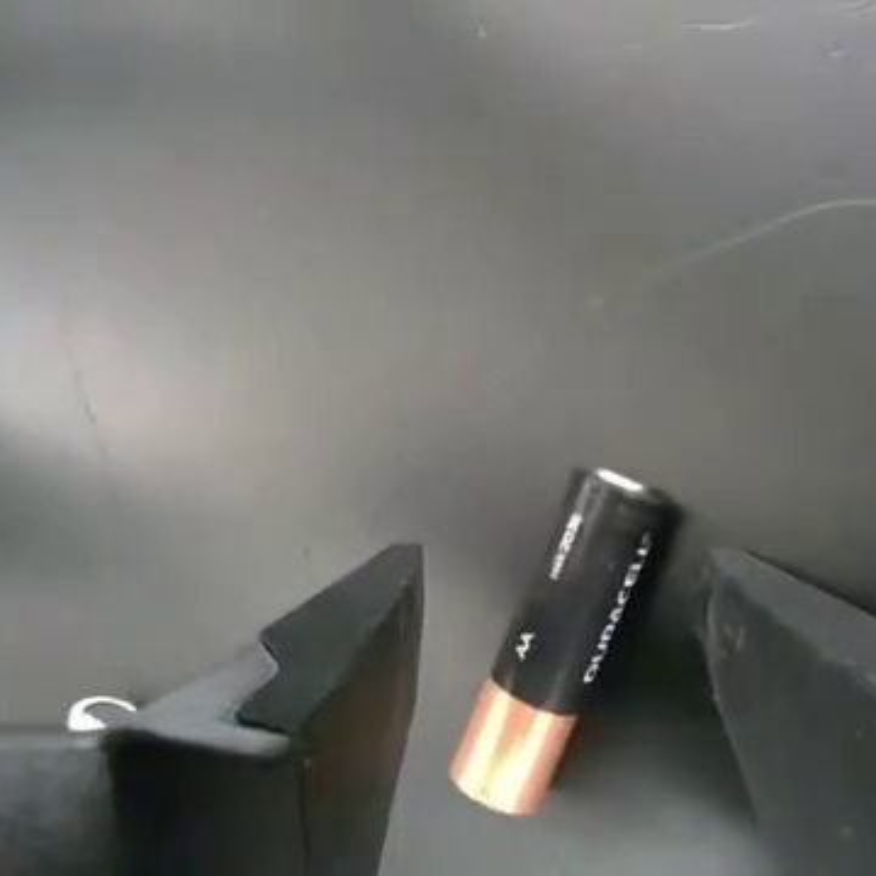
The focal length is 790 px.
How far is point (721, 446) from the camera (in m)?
0.11
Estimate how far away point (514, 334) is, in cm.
13.1
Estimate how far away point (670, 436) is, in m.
0.12
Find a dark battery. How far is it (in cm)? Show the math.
Pixel: (577, 638)
Opposite edges: (491, 809), (632, 481)
Span in pixels = √((632 − 491)² + (809 − 481)²) = 357 px
Real span ≈ 5.0 cm
Depth = focal length × real span / span in pixels = 790 × 5.0 / 357 = 11.1 cm
